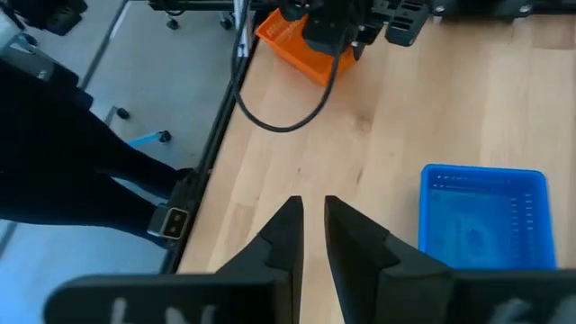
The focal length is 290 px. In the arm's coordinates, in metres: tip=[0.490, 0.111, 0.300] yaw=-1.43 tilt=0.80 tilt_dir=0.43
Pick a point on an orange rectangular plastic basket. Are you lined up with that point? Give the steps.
Orange rectangular plastic basket: at (279, 31)
Spot straight below the gripper: (361, 264)
Offset right in the picture ≈ -0.096 m
Offset up in the picture ≈ 0.365 m
Picture right, in the arm's axes = (cos(yaw), sin(yaw)) = (cos(-1.43), sin(-1.43)) = (0.140, -0.990)
Picture up, in the arm's axes = (-sin(yaw), cos(yaw)) = (0.990, 0.140)
Move = offset right · picture right + offset up · picture up = -0.096 · (0.140, -0.990) + 0.365 · (0.990, 0.140) = (0.348, 0.146) m
New position = tip + move = (0.490, 0.111) + (0.348, 0.146) = (0.838, 0.257) m
Length of the move = √(0.348² + 0.146²) = 0.377 m
Lined up (within 0.02 m)? 0.377 ≥ 0.02, so no
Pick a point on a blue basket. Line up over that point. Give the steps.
Blue basket: at (484, 229)
Spot straight below the gripper: (361, 264)
Offset right in the picture ≈ 0.147 m
Offset up in the picture ≈ 0.035 m
Picture right, in the arm's axes = (cos(yaw), sin(yaw)) = (cos(-1.43), sin(-1.43)) = (0.140, -0.990)
Picture up, in the arm's axes = (-sin(yaw), cos(yaw)) = (0.990, 0.140)
Move = offset right · picture right + offset up · picture up = 0.147 · (0.140, -0.990) + 0.035 · (0.990, 0.140) = (0.055, -0.141) m
New position = tip + move = (0.490, 0.111) + (0.055, -0.141) = (0.545, -0.030) m
Length of the move = √(0.055² + (-0.141)²) = 0.151 m
Already lined up (within 0.02 m)? 0.151 ≥ 0.02, so no
